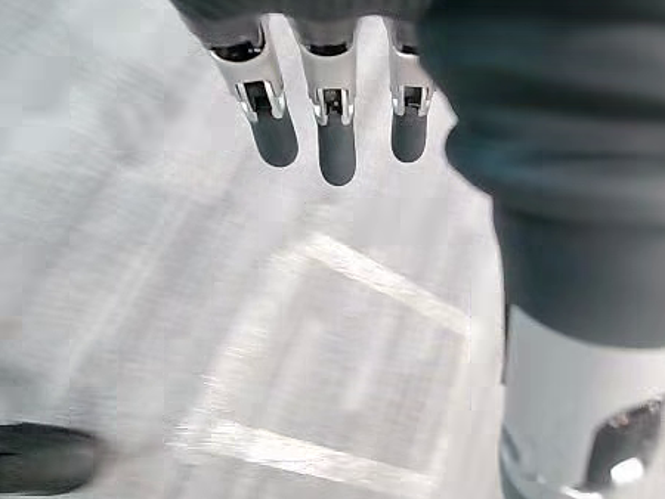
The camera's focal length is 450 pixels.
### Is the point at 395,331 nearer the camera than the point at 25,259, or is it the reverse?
The point at 25,259.

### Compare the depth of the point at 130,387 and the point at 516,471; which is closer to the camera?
The point at 516,471.

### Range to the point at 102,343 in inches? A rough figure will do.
21in.

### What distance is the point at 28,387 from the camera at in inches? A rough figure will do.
19in.

